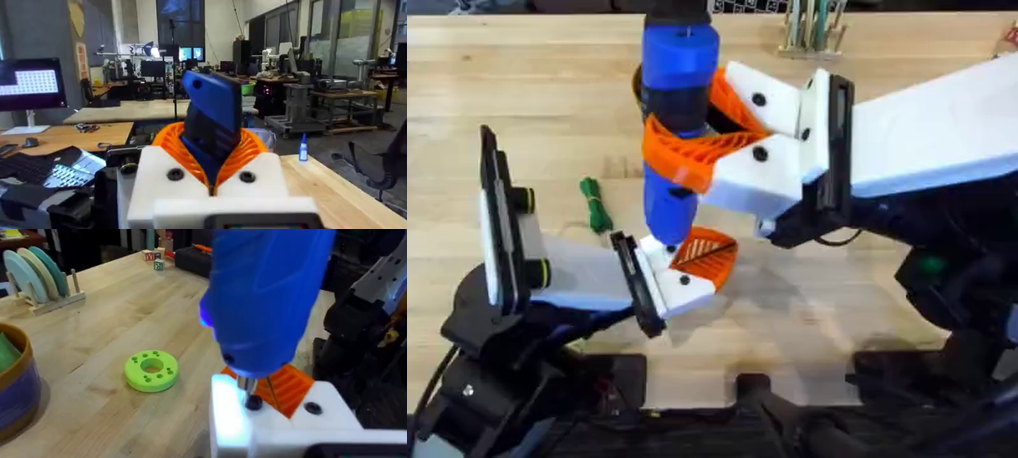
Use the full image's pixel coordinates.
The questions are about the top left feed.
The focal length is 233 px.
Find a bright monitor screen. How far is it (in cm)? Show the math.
Pixel: (33, 82)
Edges: (31, 58), (34, 108)
Size in the image = √((34 - 31)² + (108 - 58)²) = 50 px
True size ≈ 34.6 cm
Distance = focal length × true size / size in the image = 233 × 34.6 / 50 = 161.2 cm
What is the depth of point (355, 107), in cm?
432.6
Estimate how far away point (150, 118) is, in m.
2.14
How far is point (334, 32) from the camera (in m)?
5.00
